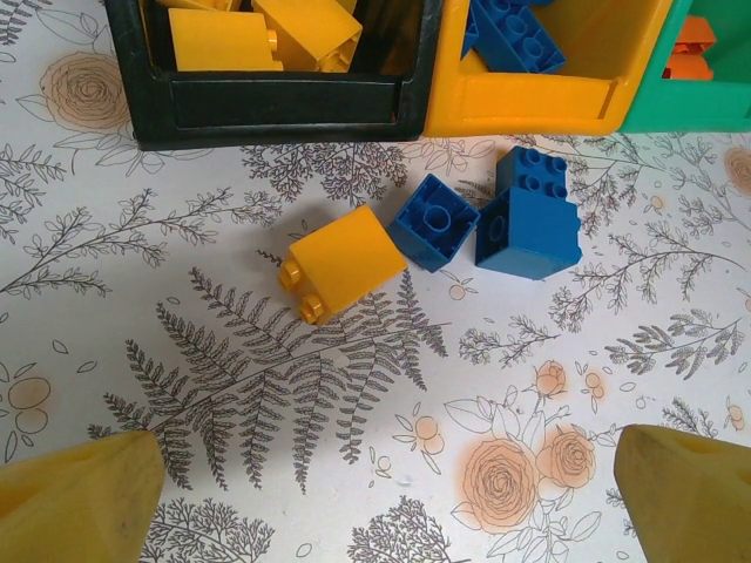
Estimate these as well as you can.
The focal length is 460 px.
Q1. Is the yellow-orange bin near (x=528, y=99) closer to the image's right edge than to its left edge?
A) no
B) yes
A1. B

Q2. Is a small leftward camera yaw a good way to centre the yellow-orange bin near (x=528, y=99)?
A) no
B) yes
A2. A

